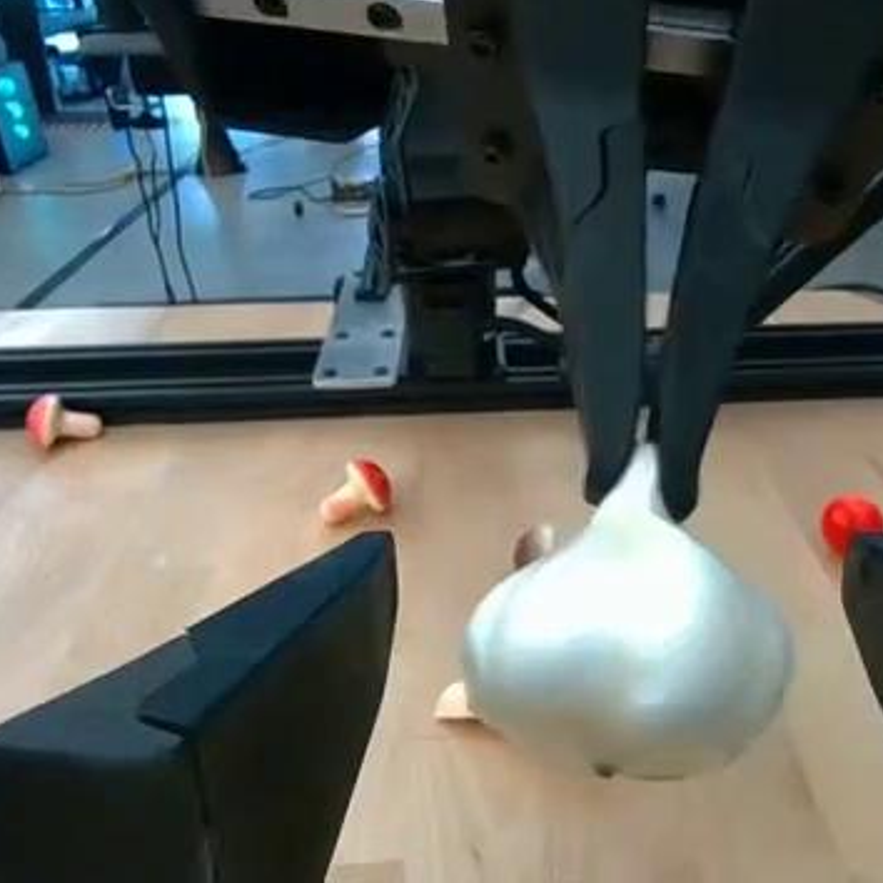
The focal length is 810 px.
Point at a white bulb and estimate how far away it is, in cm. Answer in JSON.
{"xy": [632, 647], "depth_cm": 8.3}
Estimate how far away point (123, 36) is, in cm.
92.8
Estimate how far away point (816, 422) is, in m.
0.492
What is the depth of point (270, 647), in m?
0.072
